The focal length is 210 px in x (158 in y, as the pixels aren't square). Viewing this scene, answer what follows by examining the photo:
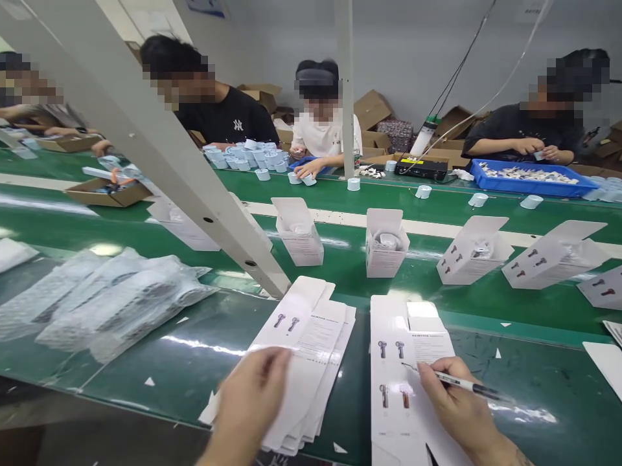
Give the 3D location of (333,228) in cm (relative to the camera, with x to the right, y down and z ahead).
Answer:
(7.7, -1.9, 69.4)

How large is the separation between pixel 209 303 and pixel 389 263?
1.420 ft

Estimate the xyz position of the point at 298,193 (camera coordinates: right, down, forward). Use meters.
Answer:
(-0.050, -0.246, 1.019)

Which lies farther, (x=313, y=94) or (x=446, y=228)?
(x=313, y=94)

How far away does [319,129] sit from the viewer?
3.730 feet

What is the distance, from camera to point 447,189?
30.62 inches

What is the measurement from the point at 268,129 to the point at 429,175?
1046 mm

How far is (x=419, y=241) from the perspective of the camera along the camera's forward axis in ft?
5.392

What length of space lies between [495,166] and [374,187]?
2.246ft

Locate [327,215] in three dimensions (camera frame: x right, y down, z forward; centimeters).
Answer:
(6.0, -8.3, 73.9)

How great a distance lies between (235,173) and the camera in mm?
1392

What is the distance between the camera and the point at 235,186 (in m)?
1.442

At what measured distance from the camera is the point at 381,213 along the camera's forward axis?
374 mm

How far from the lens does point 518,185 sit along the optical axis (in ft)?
2.262

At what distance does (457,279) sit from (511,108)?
119.7 cm

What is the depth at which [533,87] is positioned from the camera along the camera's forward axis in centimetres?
74.4

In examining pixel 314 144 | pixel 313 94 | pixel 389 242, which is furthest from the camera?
pixel 314 144

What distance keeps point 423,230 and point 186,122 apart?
1.642 m

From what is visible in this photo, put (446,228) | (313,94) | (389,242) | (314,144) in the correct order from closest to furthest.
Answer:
(389,242) → (446,228) → (313,94) → (314,144)

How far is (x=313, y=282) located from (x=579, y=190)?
3.761ft

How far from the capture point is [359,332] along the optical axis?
1.360 ft

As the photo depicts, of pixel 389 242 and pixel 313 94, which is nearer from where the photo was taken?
pixel 389 242
